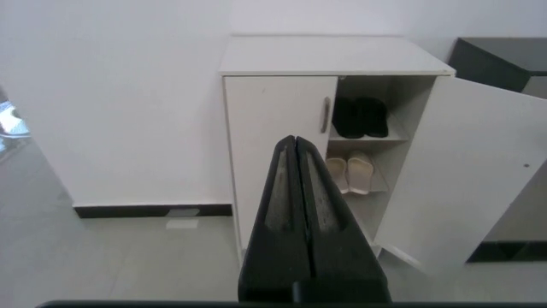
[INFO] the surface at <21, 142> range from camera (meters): 1.435
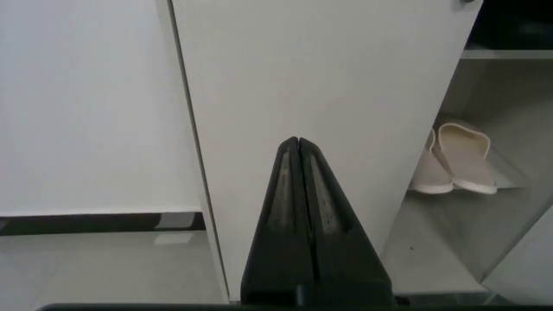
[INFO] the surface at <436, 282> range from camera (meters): 0.526
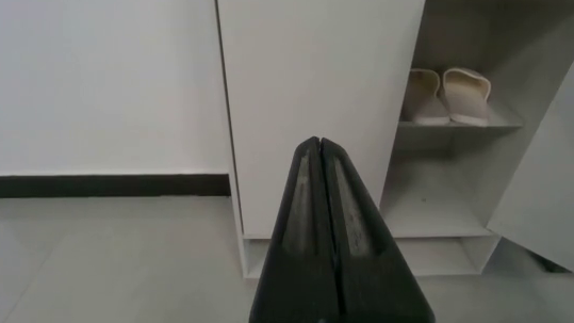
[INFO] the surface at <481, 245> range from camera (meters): 0.656
